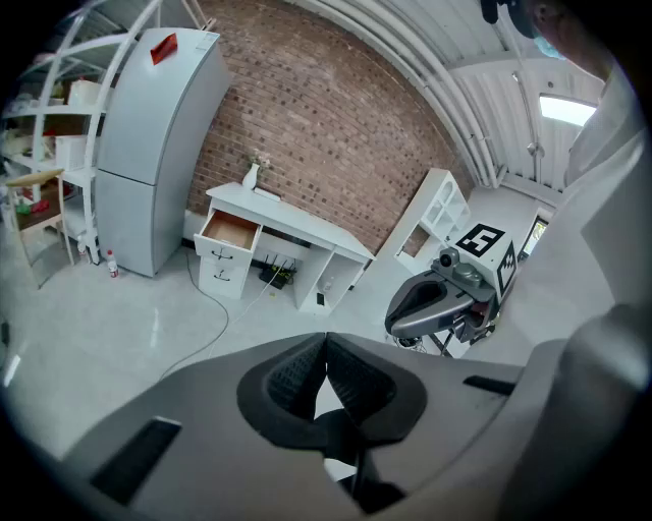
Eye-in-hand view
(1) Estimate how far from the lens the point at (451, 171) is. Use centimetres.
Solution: 206.9 cm
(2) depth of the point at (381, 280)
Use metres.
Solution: 2.143 m
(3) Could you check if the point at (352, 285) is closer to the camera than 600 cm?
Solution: Yes
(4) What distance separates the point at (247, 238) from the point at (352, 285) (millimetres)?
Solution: 1949 mm
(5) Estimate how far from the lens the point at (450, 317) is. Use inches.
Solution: 6.0 in
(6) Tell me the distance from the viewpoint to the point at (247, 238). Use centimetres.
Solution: 106.2 cm
